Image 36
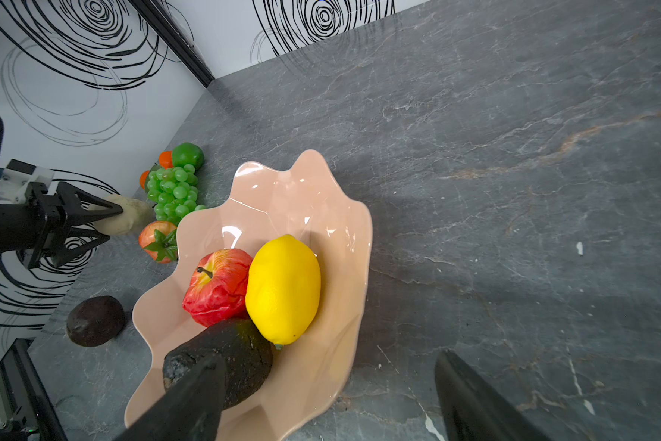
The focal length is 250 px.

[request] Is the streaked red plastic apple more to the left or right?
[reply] Left.
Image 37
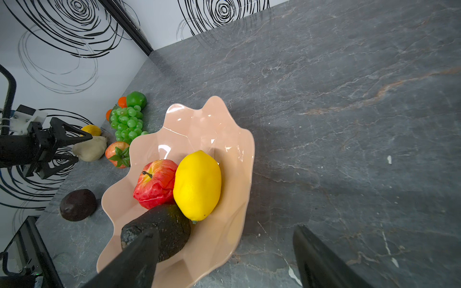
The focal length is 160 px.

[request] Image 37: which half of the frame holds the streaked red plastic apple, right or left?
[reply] Left.
